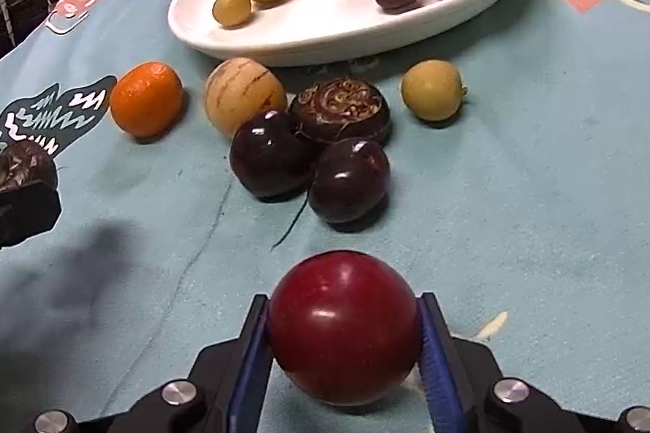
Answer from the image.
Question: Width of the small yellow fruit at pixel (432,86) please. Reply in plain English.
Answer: A grasp on the small yellow fruit at pixel (432,86) requires a jaw opening of about 2.7 cm.

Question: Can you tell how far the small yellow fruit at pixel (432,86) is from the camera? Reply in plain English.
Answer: Along the camera's viewing axis, the small yellow fruit at pixel (432,86) is 18.1 cm out.

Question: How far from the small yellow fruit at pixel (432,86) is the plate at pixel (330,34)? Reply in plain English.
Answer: From the plate at pixel (330,34) to the small yellow fruit at pixel (432,86) it is 5.3 cm.

